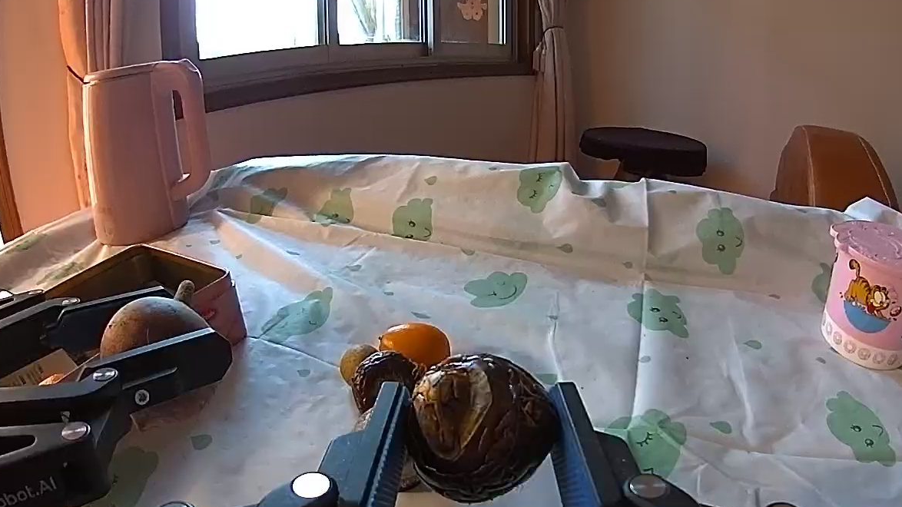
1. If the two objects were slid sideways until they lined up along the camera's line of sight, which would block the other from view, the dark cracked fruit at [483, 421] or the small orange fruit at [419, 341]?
The dark cracked fruit.
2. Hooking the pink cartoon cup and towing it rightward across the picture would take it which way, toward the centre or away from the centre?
Away from the centre.
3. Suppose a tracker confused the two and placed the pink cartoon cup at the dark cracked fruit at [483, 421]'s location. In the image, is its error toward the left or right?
Left.
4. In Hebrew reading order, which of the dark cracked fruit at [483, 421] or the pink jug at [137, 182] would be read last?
The pink jug.
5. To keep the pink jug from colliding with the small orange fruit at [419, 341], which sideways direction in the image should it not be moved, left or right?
Right.
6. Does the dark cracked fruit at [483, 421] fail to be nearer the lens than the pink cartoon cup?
No.
